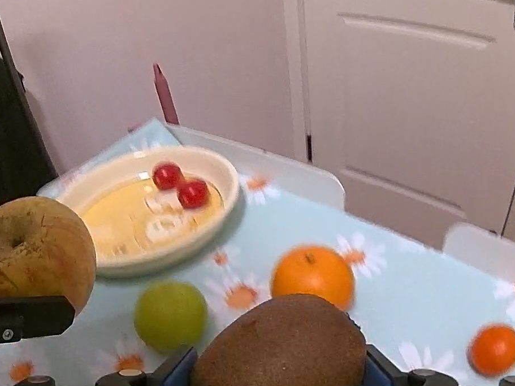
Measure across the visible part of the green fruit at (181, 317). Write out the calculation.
Actual span ≈ 5.2 cm
Opposite edges: (133, 317), (208, 317)
Span in the image = 208 − 133 = 75 px
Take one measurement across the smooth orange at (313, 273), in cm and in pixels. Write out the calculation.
Actual span ≈ 5.8 cm
Opposite edges: (274, 266), (354, 282)
Span in the image = √((354 − 274)² + (282 − 266)²) = 82 px
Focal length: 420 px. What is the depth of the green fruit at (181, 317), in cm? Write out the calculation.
Distance = focal length × actual span / span in the image = 420 × 5.2 / 75 = 29.1 cm
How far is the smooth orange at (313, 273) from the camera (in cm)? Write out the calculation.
Distance = focal length × actual span / span in the image = 420 × 5.8 / 82 = 29.7 cm
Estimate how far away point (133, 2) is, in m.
0.850
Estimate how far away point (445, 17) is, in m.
0.951
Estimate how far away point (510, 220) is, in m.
1.177
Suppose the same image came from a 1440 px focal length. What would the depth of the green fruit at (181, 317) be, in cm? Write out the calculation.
Distance = focal length × actual span / span in the image = 1440 × 5.2 / 75 = 99.8 cm
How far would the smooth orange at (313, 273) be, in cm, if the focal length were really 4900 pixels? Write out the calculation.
Distance = focal length × actual span / span in the image = 4900 × 5.8 / 82 = 346.6 cm
